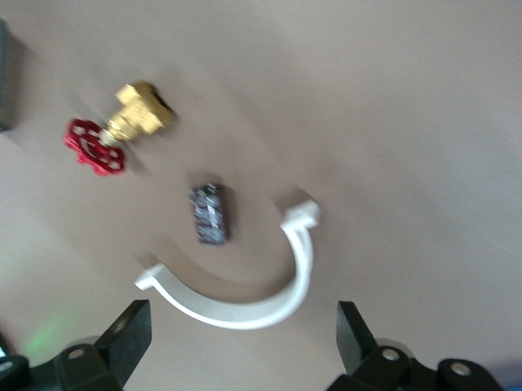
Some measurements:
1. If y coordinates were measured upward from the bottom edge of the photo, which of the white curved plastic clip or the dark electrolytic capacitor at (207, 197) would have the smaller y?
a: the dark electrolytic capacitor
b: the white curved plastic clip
b: the white curved plastic clip
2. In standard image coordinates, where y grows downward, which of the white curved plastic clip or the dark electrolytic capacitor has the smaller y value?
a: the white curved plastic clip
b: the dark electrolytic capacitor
b: the dark electrolytic capacitor
